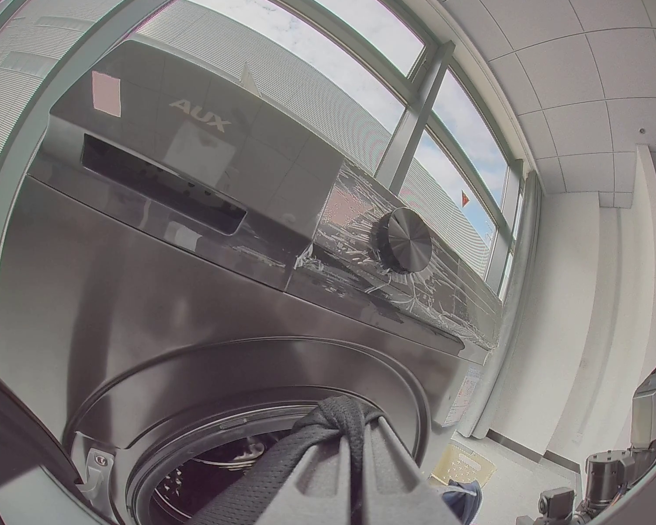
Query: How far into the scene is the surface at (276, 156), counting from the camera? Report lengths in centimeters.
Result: 15.0
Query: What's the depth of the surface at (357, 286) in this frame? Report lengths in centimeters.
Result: 18.3
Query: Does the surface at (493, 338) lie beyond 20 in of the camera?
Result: no
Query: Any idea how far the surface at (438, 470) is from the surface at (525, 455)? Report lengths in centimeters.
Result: 163.8
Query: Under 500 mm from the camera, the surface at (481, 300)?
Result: yes
